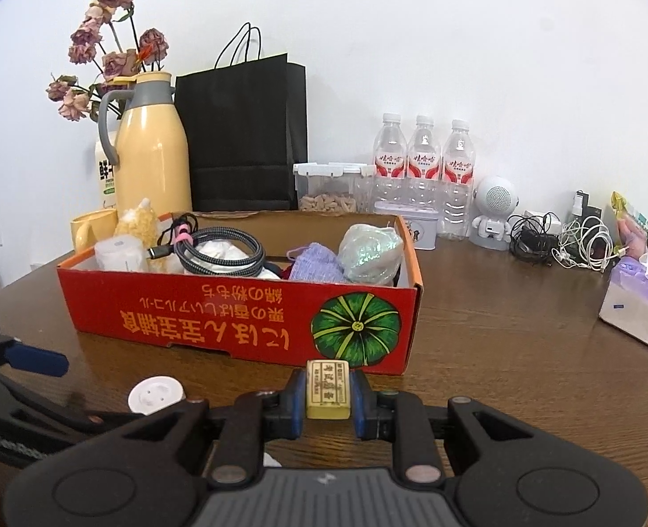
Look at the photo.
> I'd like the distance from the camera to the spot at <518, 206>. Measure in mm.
582 millimeters.
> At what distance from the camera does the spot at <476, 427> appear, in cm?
6.8 centimeters.
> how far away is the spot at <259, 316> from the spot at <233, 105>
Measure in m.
0.469 meters.
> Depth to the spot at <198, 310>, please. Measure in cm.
22.9 centimeters.
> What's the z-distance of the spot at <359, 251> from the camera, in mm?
297 millimeters.
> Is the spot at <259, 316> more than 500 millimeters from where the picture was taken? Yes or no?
No.
